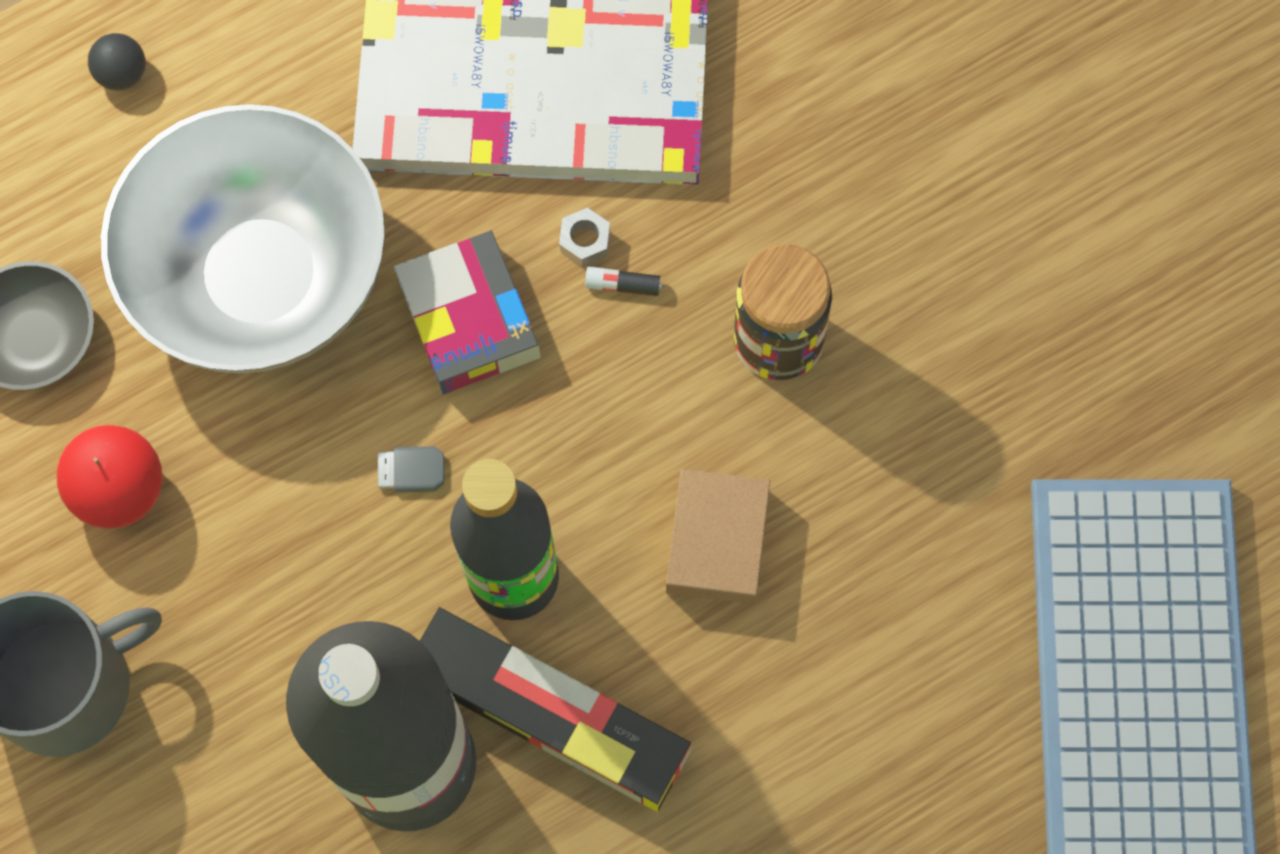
Judging by depth only, is the bottle at column 382, row 725 nearer to the viewer than the jar at column 782, row 312? yes
At what distance from the camera does the point at column 99, row 667 appear, in metres? Just the number. 1.52
How far off is the box at column 555, row 711 from whoever took this picture, in metres? Just the number. 1.55
